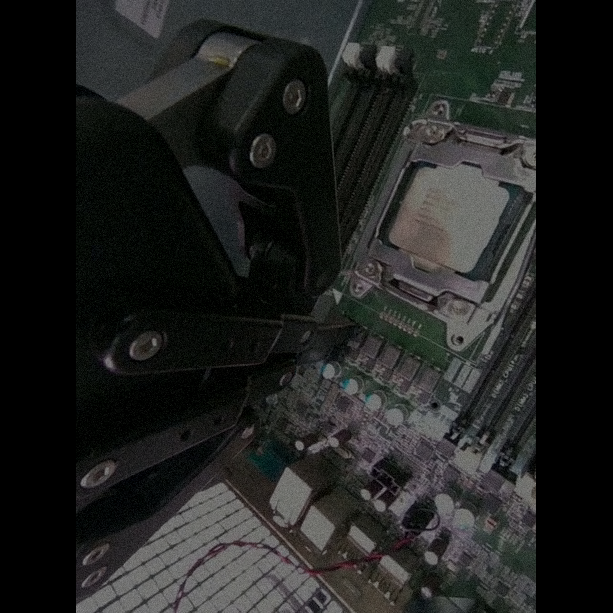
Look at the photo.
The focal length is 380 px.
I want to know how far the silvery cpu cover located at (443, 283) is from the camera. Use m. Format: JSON {"estimate_m": 0.170}
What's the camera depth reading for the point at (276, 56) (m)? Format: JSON {"estimate_m": 0.066}
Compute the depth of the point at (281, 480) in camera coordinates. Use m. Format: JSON {"estimate_m": 0.184}
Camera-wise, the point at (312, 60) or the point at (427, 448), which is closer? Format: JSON {"estimate": "point at (312, 60)"}
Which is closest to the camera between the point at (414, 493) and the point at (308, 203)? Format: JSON {"estimate": "point at (308, 203)"}
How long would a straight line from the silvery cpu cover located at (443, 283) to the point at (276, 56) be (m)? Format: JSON {"estimate_m": 0.128}
